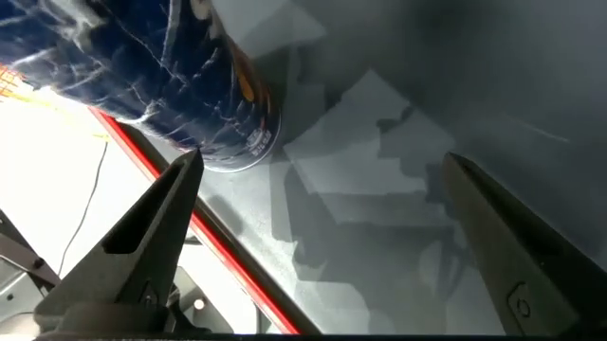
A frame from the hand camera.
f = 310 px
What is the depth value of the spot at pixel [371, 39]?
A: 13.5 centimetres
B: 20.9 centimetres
B
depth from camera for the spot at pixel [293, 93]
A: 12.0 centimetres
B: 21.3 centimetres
B
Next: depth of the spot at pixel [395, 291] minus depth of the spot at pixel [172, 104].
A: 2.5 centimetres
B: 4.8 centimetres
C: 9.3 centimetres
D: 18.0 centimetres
C
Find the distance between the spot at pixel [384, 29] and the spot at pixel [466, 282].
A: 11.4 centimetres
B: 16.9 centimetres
B
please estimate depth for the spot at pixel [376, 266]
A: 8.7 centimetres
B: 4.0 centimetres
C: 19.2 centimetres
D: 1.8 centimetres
C
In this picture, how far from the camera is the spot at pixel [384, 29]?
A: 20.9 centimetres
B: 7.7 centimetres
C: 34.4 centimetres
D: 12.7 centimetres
A
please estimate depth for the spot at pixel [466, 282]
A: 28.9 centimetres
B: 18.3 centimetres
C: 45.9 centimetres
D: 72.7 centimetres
B
